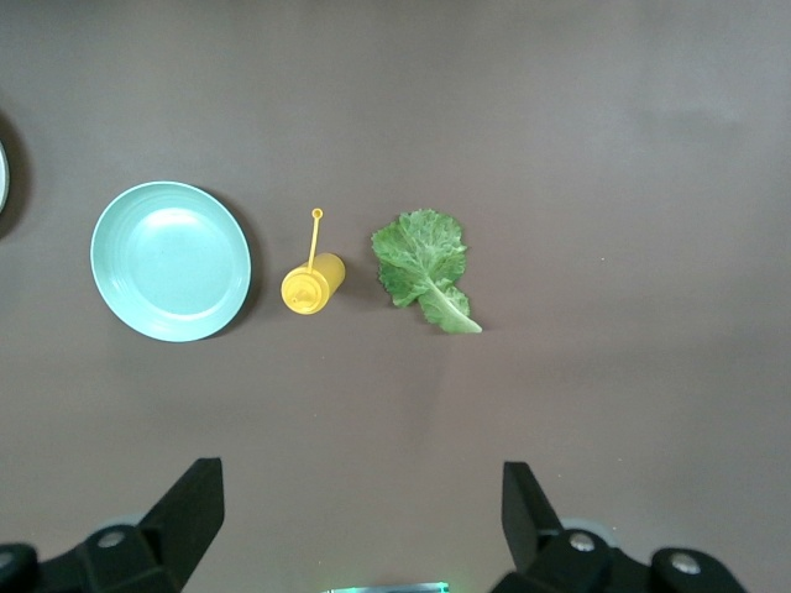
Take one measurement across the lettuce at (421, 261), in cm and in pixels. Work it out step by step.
Physical span ≈ 14.1 cm
Edges: (413, 212), (433, 323)
Apparent span = √((433 − 413)² + (323 − 212)²) = 113 px
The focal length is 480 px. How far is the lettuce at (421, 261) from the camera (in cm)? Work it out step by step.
Distance from the camera = focal length × physical span ÷ apparent span = 480 × 14.1 ÷ 113 = 59.9 cm
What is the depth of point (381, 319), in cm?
62.5
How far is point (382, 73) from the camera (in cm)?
56.5
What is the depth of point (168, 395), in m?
0.647
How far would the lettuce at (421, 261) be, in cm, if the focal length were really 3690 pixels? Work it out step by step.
Distance from the camera = focal length × physical span ÷ apparent span = 3690 × 14.1 ÷ 113 = 460.4 cm
